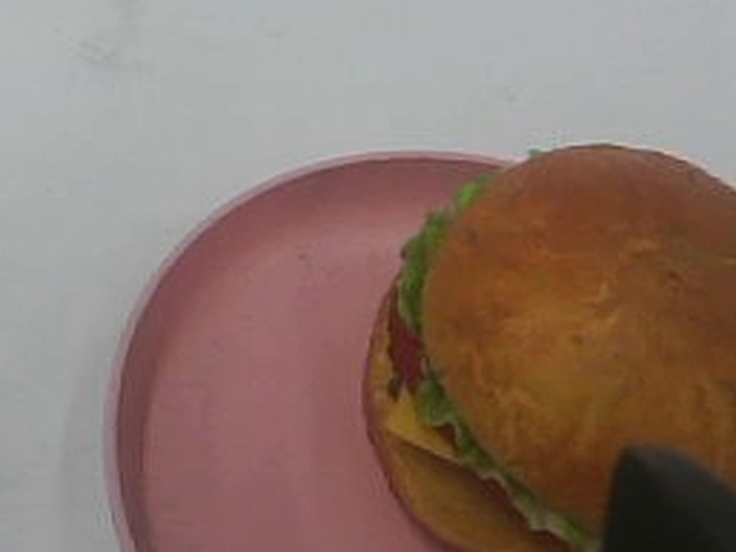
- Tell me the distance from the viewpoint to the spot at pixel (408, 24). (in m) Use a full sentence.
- Relative to the camera, the spot at pixel (408, 24) sits at a depth of 0.524 meters.
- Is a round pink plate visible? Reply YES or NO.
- YES
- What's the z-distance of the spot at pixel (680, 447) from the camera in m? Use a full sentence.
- The range from the camera to the spot at pixel (680, 447) is 0.326 meters.
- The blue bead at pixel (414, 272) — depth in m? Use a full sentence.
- This photo doesn't show any blue bead.
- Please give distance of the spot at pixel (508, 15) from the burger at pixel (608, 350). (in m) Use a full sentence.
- A string stretched from the spot at pixel (508, 15) to the burger at pixel (608, 350) would measure 0.236 meters.
